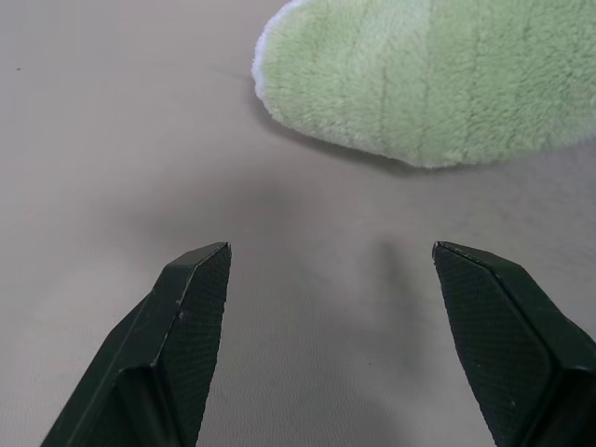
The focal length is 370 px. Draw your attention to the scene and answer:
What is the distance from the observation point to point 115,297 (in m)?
0.132

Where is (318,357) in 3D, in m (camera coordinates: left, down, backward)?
(-0.007, 0.042, -0.116)

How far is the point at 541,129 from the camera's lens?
0.112m

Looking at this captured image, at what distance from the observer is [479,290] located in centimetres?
7.9

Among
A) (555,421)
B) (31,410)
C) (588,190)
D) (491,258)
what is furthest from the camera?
(588,190)

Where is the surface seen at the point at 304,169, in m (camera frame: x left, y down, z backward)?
(-0.003, -0.023, -0.154)

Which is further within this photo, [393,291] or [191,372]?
[393,291]

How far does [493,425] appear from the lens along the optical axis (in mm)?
74

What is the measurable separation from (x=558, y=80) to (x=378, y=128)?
5.2 centimetres

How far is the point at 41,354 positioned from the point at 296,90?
0.127 metres

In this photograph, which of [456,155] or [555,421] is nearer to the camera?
[555,421]

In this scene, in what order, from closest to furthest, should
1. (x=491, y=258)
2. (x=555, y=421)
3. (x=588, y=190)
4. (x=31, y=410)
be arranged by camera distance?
(x=555, y=421), (x=491, y=258), (x=31, y=410), (x=588, y=190)

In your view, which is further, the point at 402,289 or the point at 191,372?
the point at 402,289

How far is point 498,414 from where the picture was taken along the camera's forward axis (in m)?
0.072

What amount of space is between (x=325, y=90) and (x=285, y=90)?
1.6 centimetres

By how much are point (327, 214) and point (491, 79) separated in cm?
7.0

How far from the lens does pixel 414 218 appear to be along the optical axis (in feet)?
0.474

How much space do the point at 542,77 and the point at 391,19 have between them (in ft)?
0.155

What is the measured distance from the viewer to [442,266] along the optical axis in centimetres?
9.9

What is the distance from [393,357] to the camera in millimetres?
116

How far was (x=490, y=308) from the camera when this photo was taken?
0.074 metres

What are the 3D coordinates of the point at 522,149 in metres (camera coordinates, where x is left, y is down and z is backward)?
(-0.074, -0.025, -0.120)

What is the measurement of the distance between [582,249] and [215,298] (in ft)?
0.484
